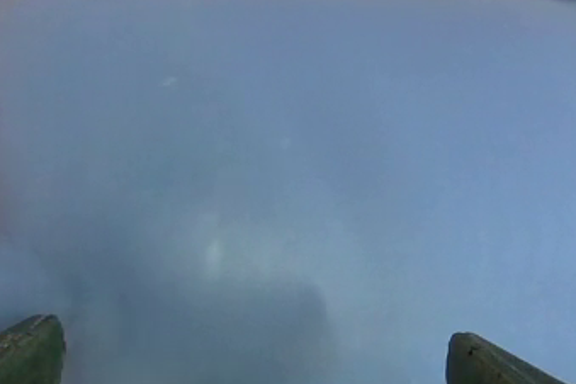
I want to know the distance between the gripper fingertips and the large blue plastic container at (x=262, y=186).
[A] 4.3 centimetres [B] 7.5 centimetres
A
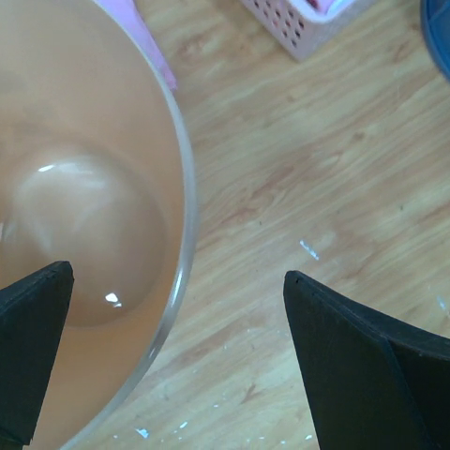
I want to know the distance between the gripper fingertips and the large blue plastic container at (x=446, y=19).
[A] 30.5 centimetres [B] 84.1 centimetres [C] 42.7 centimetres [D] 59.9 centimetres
C
